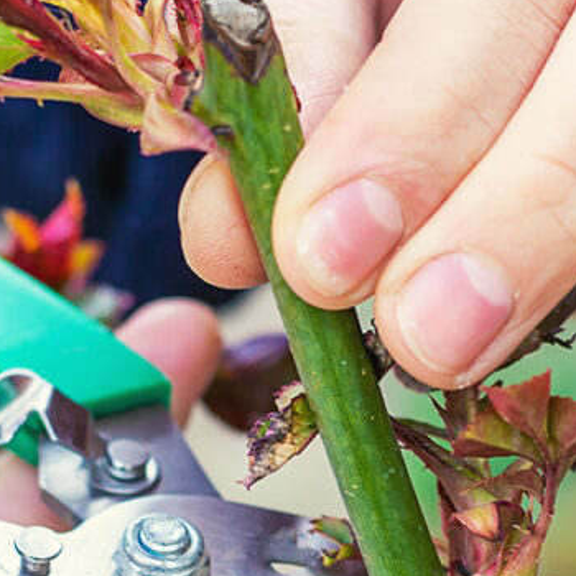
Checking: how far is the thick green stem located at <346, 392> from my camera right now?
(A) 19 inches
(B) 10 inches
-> B
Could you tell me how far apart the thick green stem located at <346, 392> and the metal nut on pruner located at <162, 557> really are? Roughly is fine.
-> 2 inches
